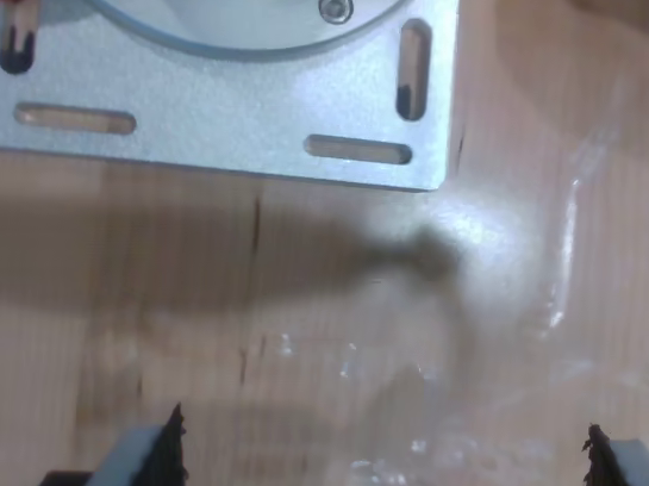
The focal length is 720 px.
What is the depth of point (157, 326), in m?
0.205
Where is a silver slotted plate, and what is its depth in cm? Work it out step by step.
Pixel: (207, 113)
Edges: (36, 53), (452, 84)
Apparent size = sqrt((452 - 36)**2 + (84 - 53)**2) = 417 px
Real size ~ 11.3 cm
Distance from the camera = focal length * real size / apparent size = 720 * 11.3 / 417 = 19.5 cm
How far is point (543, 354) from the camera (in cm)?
22.2
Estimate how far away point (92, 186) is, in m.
0.201
